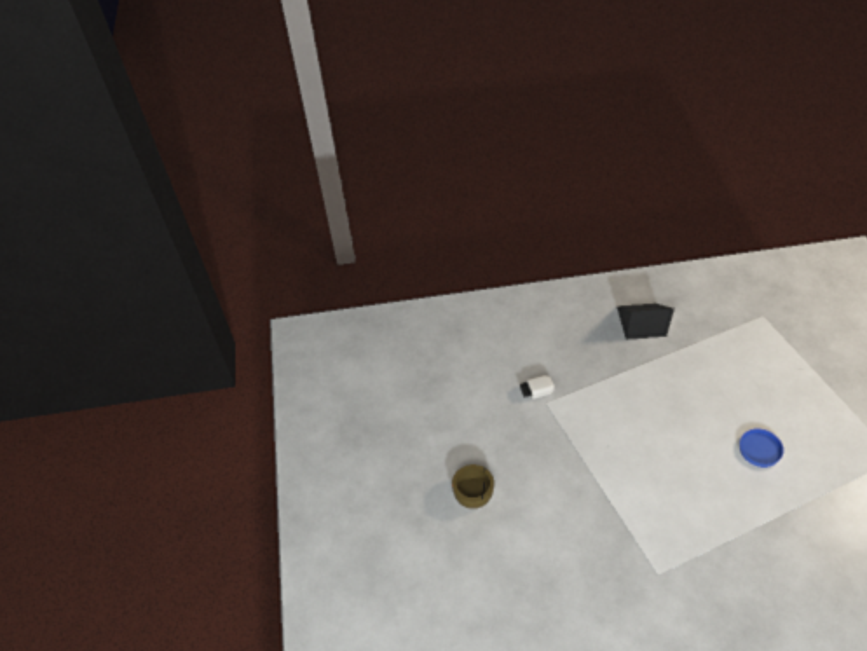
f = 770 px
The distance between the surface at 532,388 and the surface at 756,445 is 275 mm.
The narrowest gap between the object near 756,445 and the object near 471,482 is 296 mm.
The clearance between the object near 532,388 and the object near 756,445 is 230 mm.
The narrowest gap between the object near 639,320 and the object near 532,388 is 127 mm.
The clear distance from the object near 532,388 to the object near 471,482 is 121 mm.
